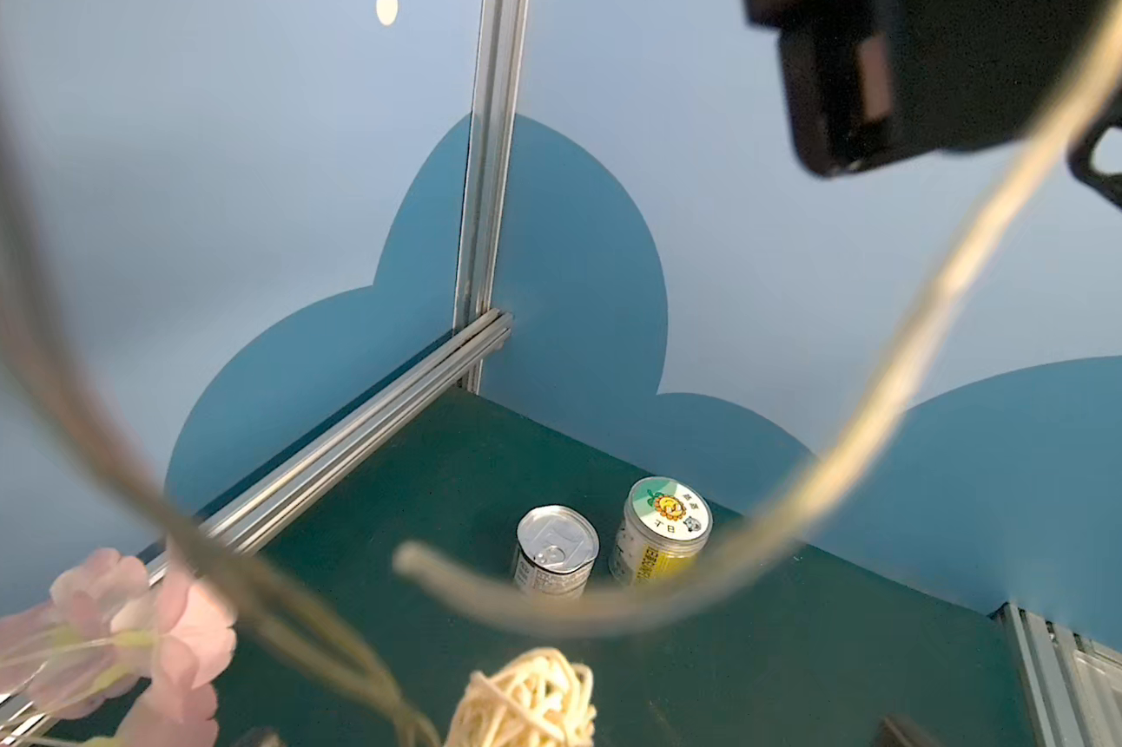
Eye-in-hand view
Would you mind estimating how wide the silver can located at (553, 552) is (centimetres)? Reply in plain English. 7.4 centimetres
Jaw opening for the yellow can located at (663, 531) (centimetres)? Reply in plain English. roughly 8.0 centimetres
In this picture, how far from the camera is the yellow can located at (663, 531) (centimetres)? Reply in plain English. Looks like 54.4 centimetres.
